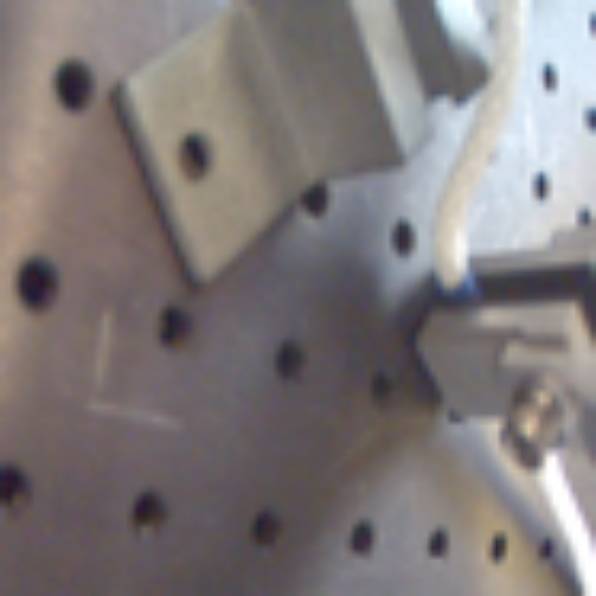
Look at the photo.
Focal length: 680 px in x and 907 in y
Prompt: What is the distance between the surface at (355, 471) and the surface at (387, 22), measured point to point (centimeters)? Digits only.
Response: 7

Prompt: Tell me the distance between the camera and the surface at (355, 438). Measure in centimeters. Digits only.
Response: 14

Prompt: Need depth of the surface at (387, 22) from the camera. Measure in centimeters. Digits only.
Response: 10

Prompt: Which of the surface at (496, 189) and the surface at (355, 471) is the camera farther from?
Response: surface at (496, 189)

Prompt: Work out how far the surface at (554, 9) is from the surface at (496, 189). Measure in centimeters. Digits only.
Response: 5

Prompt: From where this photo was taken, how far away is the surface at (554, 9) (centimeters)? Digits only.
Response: 18

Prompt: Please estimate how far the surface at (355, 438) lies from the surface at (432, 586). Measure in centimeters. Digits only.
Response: 4

